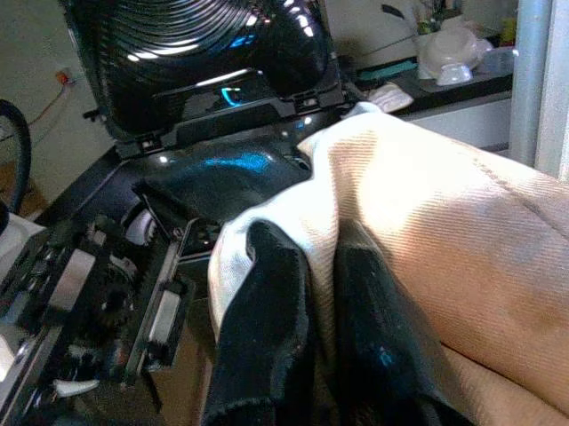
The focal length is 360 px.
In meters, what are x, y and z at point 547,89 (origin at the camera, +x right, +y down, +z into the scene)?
(0.168, -0.075, 0.223)

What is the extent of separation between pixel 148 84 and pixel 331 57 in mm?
347

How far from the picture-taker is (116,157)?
776 mm

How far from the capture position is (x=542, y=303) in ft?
0.257

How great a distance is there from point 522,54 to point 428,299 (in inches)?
9.53

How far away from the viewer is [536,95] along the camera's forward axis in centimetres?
24.0

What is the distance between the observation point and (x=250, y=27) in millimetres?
602

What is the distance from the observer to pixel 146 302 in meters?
0.143

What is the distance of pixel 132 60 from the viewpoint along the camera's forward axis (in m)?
0.655

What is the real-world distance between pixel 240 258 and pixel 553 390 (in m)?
0.073

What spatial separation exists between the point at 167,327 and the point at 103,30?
2.173 ft

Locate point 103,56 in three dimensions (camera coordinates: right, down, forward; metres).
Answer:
(-0.324, -0.277, 0.655)

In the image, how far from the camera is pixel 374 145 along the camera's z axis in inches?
3.58

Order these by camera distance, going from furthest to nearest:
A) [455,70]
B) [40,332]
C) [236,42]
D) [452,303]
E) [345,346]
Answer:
[455,70], [236,42], [40,332], [452,303], [345,346]

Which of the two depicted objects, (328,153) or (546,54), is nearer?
(328,153)

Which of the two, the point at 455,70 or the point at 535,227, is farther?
the point at 455,70

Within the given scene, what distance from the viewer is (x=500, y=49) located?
2.624ft

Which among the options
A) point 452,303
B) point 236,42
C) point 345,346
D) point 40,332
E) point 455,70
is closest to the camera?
point 345,346

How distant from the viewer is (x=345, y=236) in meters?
0.078

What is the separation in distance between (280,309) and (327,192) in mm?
31

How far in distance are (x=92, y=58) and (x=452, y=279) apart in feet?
2.473

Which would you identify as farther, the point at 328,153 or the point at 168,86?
the point at 168,86

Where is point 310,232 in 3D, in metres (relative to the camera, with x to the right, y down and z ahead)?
(0.006, 0.005, 0.075)
